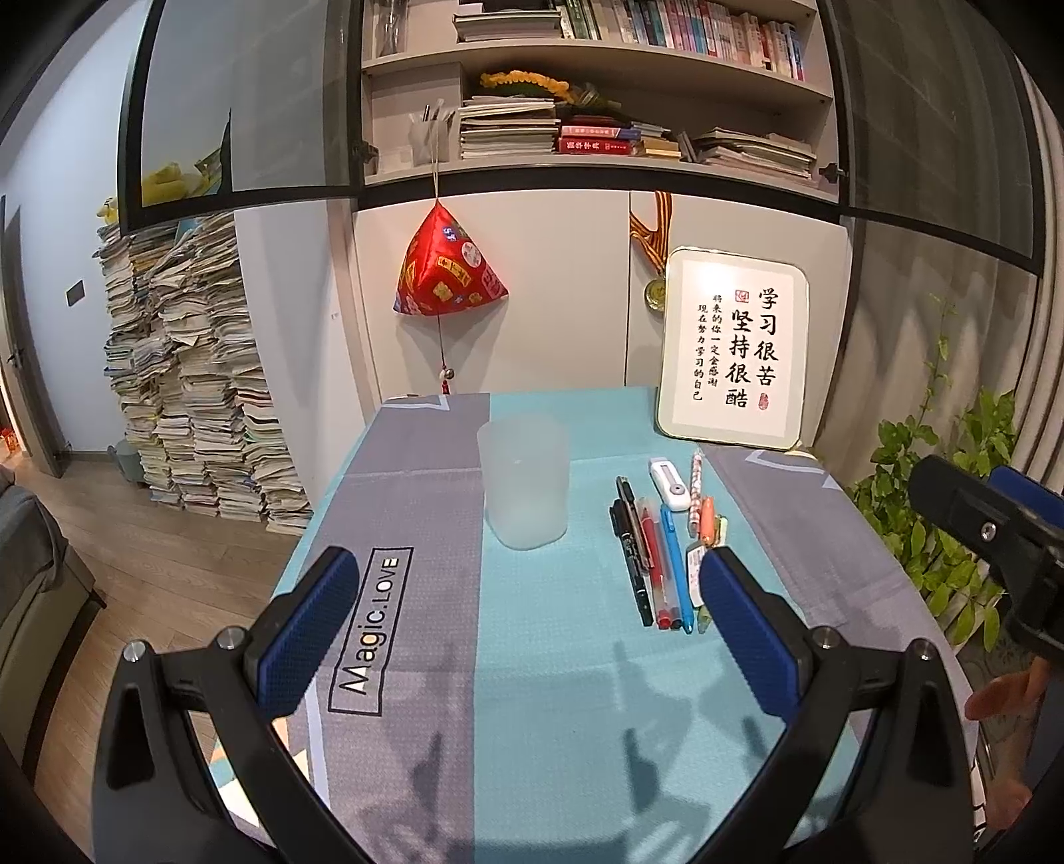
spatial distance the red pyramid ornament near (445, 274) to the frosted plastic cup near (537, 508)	42.3 cm
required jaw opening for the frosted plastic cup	6.8 cm
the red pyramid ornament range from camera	58.2 cm
